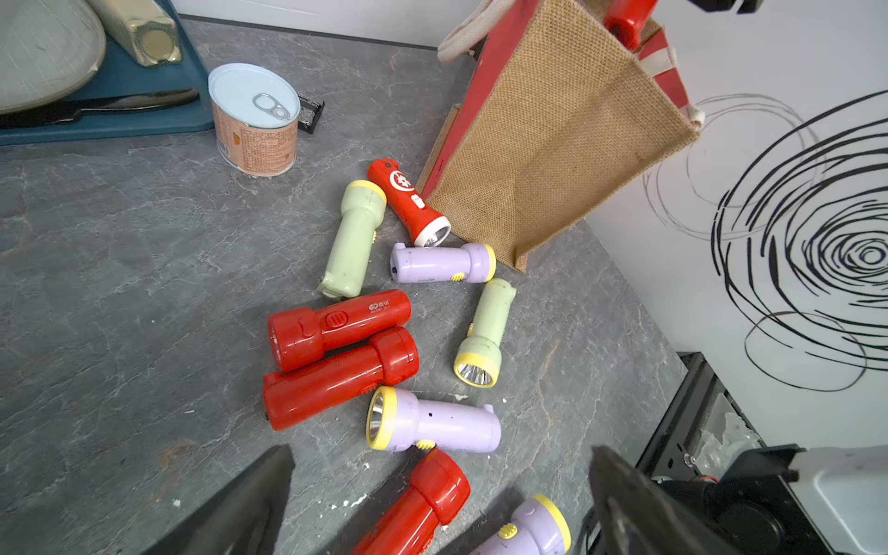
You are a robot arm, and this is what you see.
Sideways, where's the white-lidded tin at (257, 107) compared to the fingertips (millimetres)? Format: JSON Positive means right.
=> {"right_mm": -171}
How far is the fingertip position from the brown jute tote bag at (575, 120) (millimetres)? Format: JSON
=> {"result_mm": 314}
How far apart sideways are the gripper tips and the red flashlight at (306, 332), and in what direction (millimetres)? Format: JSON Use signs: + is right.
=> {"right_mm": -103}
